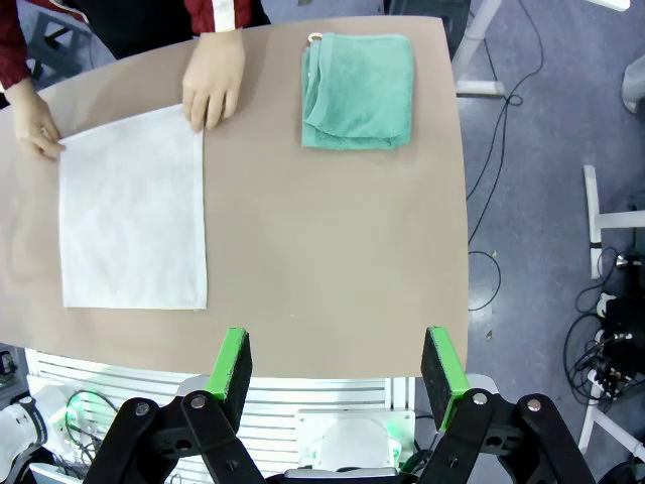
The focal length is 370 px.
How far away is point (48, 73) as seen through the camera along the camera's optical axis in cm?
159.1

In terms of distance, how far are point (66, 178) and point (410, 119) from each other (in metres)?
0.656

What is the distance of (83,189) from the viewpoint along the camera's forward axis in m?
0.596

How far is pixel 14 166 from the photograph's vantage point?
0.621 m

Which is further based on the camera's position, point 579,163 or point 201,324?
point 579,163

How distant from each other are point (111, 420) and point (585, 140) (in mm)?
2046

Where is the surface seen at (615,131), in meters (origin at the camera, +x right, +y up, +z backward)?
(1.400, 0.566, -1.290)

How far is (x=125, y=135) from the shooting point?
1.918 feet

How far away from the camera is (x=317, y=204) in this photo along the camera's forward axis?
55.1cm

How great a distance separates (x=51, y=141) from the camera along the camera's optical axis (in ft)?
1.805

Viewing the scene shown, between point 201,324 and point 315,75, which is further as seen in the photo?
point 201,324

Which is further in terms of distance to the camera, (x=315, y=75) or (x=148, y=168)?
(x=148, y=168)

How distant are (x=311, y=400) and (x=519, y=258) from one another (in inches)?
43.27

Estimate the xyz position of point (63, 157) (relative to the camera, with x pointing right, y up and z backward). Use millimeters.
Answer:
(-534, 188, -602)

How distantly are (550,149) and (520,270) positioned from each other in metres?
0.549

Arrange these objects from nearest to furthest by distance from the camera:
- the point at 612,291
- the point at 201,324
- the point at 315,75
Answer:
1. the point at 315,75
2. the point at 201,324
3. the point at 612,291

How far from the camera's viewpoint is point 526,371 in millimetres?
1365

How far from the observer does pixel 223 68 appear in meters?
0.484

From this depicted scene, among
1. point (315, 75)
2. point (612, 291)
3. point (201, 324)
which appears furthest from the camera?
point (612, 291)

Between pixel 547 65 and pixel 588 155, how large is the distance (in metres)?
0.460

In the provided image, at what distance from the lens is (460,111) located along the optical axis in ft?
4.527

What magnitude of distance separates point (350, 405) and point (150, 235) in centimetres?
49.8

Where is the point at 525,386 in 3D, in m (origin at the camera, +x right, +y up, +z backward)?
(0.888, -0.604, -1.366)
